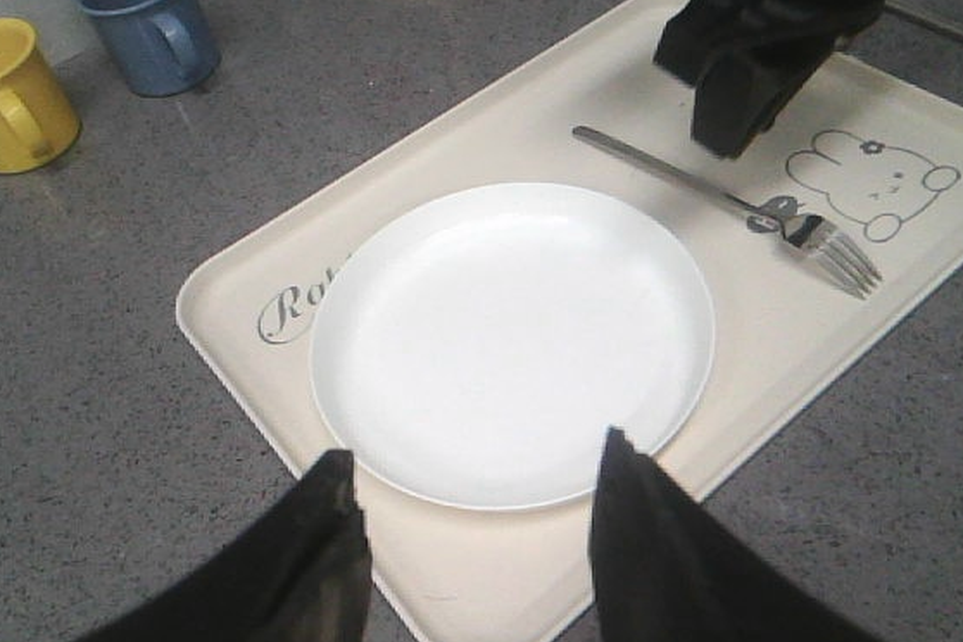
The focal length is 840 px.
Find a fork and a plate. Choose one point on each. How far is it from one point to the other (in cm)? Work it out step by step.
Fork: at (808, 233), depth ≈ 40.5 cm
Plate: at (513, 320), depth ≈ 40.6 cm
Offset across the image ≈ 14.6 cm
Depth offset = 40.6 - 40.5 = 0.1 cm
Straight-line distance = sqrt(offset across the image^2 + depth offset^2) = sqrt(14.6^2 + 0.1^2) = 14.6 cm
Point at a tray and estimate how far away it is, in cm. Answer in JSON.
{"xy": [917, 173], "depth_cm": 43.2}
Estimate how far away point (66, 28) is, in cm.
61.1
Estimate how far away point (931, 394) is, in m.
0.355
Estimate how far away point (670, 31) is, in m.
0.330
